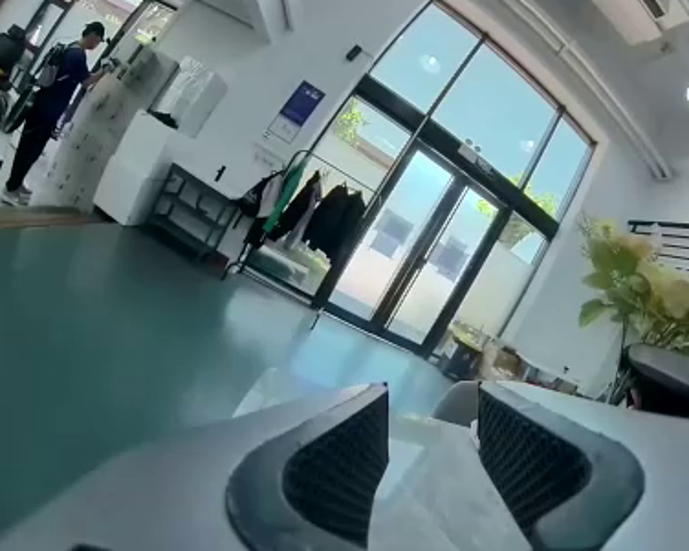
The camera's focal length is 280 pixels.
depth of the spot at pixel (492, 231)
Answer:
3.32 m
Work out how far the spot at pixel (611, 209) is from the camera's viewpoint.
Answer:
2.94 m
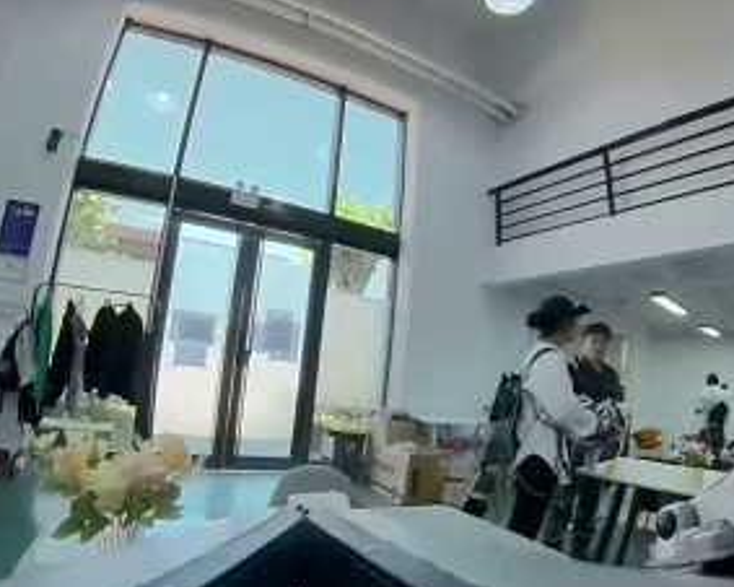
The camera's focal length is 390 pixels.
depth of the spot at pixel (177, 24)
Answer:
3.49 m
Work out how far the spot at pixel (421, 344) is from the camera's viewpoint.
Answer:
4.32 m
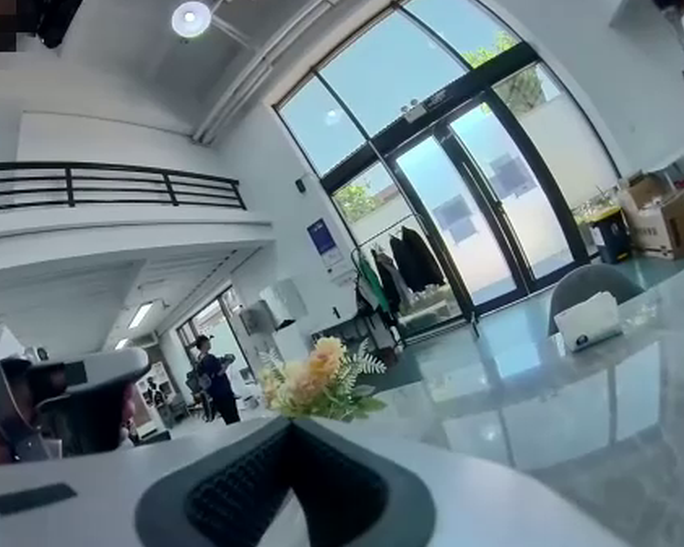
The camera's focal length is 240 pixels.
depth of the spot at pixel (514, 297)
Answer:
2.86 m
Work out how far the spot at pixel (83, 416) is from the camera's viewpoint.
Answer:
0.11 m
